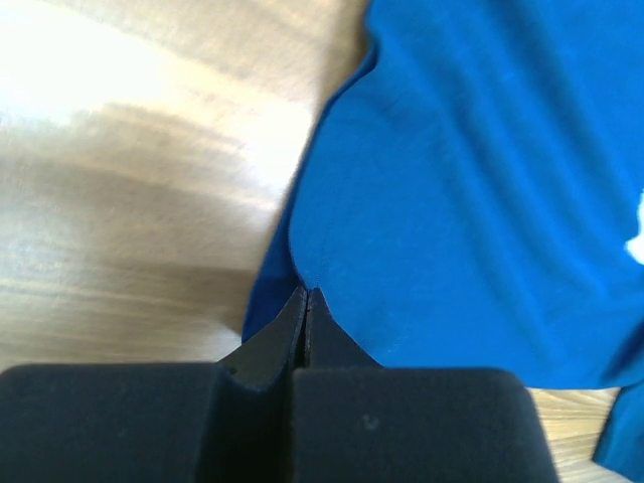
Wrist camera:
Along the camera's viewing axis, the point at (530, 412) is 3 centimetres out.
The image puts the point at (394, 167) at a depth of 17 centimetres.
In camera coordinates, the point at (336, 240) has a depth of 17 centimetres.
